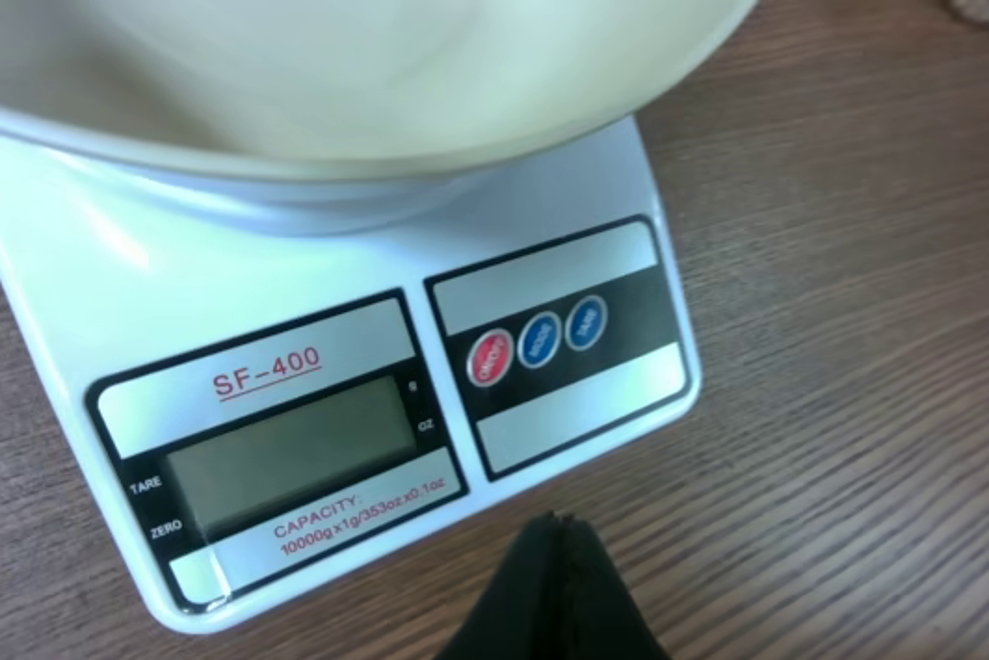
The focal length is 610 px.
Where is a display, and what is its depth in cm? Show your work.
Pixel: (274, 462)
Endpoints: (278, 415), (307, 493)
Apparent size = √((307 − 278)² + (493 − 415)²) = 83 px
True size ≈ 2.0 cm
Depth = focal length × true size ÷ apparent size = 610 × 2.0 ÷ 83 = 14.7 cm
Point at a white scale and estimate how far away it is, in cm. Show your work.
Pixel: (318, 389)
Endpoints: (51, 398), (644, 153)
Apparent size = √((644 − 51)² + (398 − 153)²) = 642 px
True size ≈ 15.0 cm
Depth = focal length × true size ÷ apparent size = 610 × 15.0 ÷ 642 = 14.3 cm
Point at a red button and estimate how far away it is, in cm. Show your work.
Pixel: (493, 352)
Endpoints: (490, 331), (490, 383)
Apparent size = 383 − 331 = 52 px
True size ≈ 1.3 cm
Depth = focal length × true size ÷ apparent size = 610 × 1.3 ÷ 52 = 15.2 cm
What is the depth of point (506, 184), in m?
0.155
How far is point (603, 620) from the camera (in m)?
0.063
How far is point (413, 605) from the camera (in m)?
0.163
